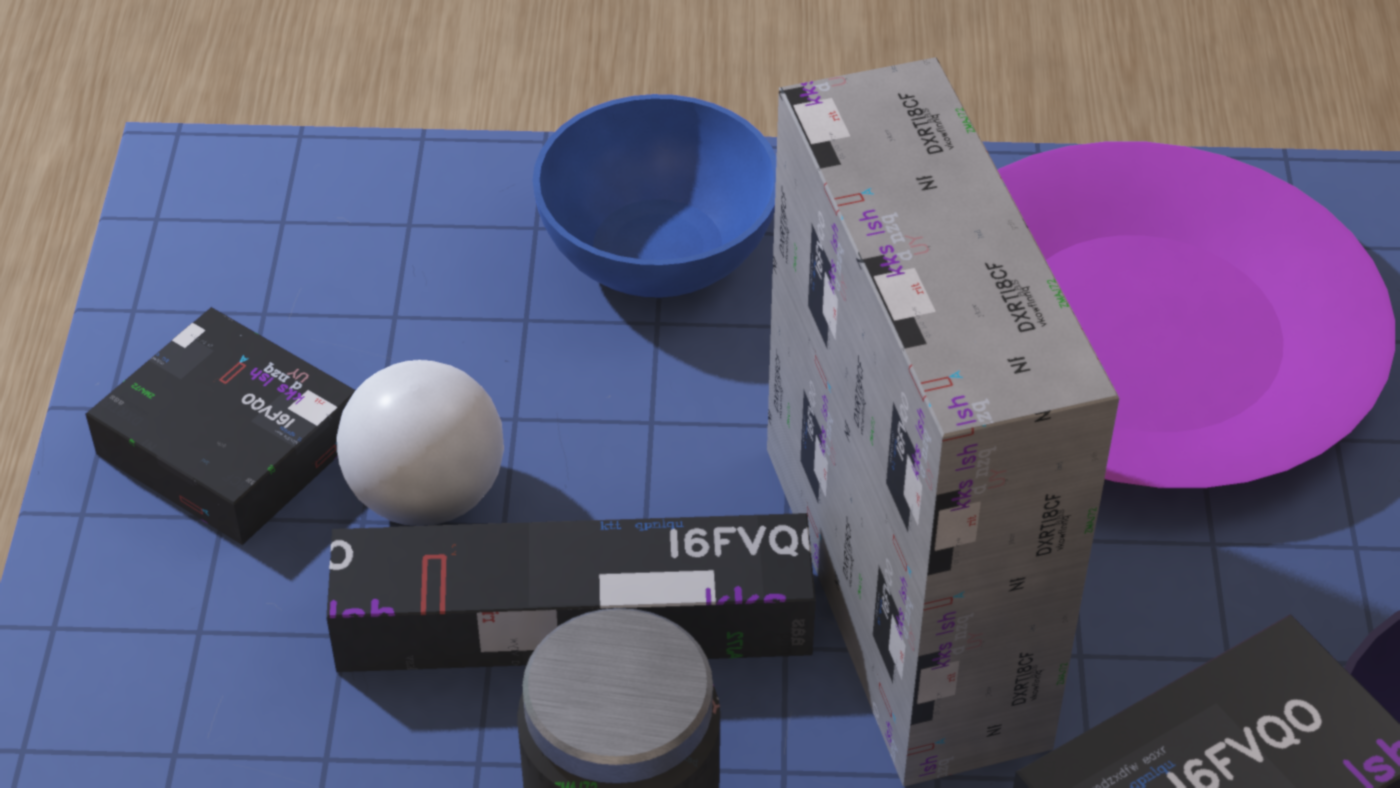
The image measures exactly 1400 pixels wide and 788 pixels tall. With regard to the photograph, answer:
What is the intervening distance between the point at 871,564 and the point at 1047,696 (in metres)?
0.082

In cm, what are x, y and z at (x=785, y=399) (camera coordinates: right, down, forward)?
(3.4, 0.2, 100.2)

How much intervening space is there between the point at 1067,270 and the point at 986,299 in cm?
29.6

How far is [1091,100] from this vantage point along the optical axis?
241.2 centimetres

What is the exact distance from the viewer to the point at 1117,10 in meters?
2.501

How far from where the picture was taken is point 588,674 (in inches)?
33.74

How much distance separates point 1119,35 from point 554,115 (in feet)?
1.847

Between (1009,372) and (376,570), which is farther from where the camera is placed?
(376,570)

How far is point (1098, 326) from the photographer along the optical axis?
1099 mm

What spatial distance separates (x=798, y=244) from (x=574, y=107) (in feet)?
4.927

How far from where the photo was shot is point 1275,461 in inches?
40.46

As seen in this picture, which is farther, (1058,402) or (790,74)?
(790,74)

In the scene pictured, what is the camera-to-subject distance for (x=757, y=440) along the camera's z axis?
1.060 metres

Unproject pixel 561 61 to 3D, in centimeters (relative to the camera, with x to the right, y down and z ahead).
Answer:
(-13.5, -32.3, 244.9)

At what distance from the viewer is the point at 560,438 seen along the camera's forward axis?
3.480 ft

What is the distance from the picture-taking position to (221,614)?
0.999 m
